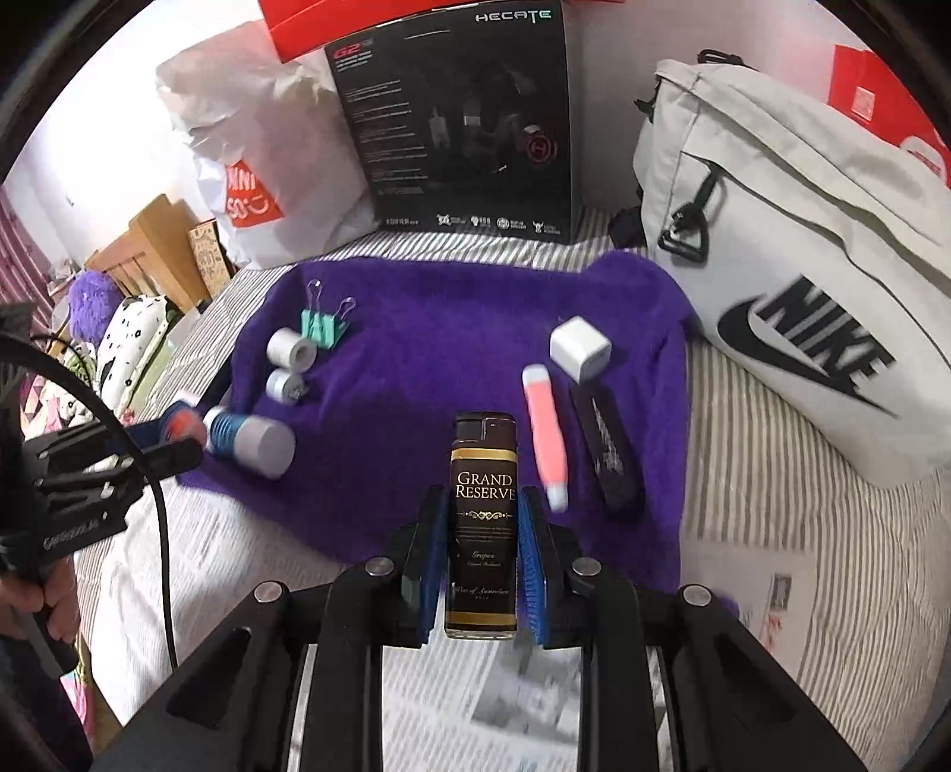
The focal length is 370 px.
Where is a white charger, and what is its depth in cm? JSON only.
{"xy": [579, 347], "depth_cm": 21.1}
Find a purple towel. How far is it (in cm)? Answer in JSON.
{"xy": [440, 339], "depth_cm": 26.3}
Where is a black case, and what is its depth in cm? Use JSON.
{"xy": [457, 100], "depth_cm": 22.1}
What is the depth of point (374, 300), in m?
0.292
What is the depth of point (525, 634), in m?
0.156
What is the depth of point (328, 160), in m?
0.281
